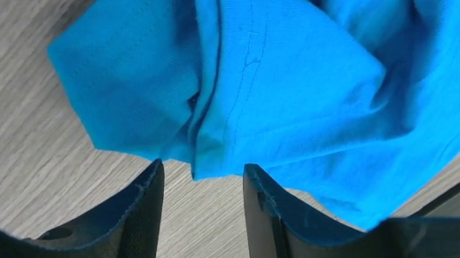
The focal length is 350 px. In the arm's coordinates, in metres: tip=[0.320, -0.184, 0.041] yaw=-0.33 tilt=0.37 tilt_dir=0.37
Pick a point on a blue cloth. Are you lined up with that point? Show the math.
Blue cloth: pixel (314, 46)
Going straight down, the gripper lands at: (200, 156)
Offset right in the picture ~ 0.045 m
Offset up in the picture ~ 0.048 m
Picture right, in the arm's axes = (cos(yaw), sin(yaw)) = (cos(-0.33), sin(-0.33)) = (0.946, -0.324)
Picture up, in the arm's axes = (-sin(yaw), cos(yaw)) = (0.324, 0.946)
Move = offset right * picture right + offset up * picture up = 0.045 * (0.946, -0.324) + 0.048 * (0.324, 0.946) = (0.058, 0.031) m
New position = tip + move = (0.320, -0.184) + (0.058, 0.031) = (0.378, -0.153) m
Distance to move = sqrt(0.058**2 + 0.031**2) = 0.066 m
Lined up (within 0.02 m)? 0.066 >= 0.02, so no
